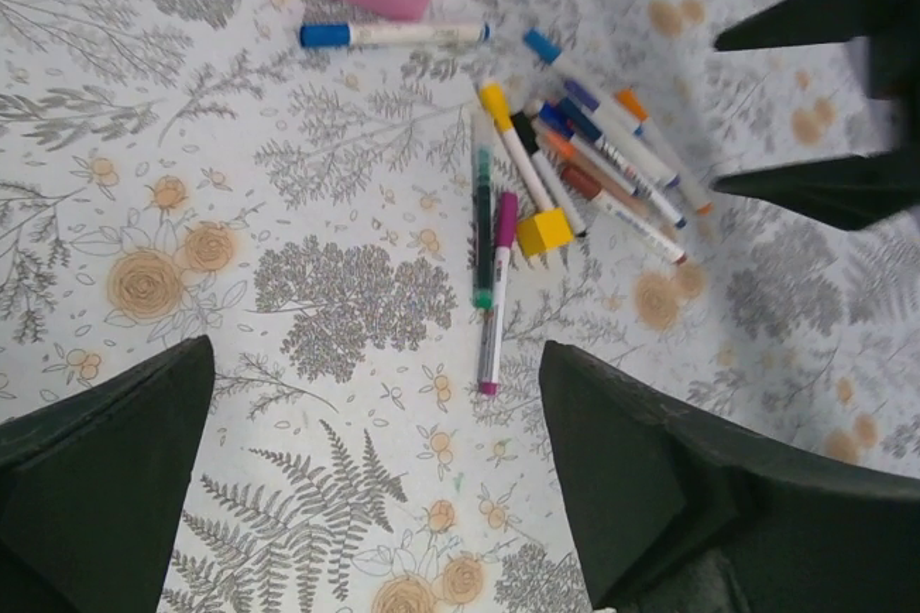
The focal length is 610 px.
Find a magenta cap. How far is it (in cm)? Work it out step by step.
Pixel: (507, 204)
Endpoints: (504, 247), (509, 192)
Apparent size = √((509 - 504)² + (247 - 192)²) = 55 px
Real size ≈ 4.0 cm
Distance = focal length · real size / apparent size = 610 · 4.0 / 55 = 44.4 cm
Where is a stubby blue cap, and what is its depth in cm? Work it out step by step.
Pixel: (316, 34)
Endpoints: (299, 36), (350, 36)
Apparent size = 350 - 299 = 51 px
Real size ≈ 3.3 cm
Distance = focal length · real size / apparent size = 610 · 3.3 / 51 = 39.5 cm
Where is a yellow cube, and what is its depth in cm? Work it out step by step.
Pixel: (545, 232)
Endpoints: (519, 242), (566, 222)
Apparent size = √((566 - 519)² + (242 - 222)²) = 51 px
Real size ≈ 3.4 cm
Distance = focal length · real size / apparent size = 610 · 3.4 / 51 = 40.7 cm
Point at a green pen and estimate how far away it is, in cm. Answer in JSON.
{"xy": [483, 126], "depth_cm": 43.8}
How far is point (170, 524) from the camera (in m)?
0.123
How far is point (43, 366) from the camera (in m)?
0.310
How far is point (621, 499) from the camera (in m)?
0.100
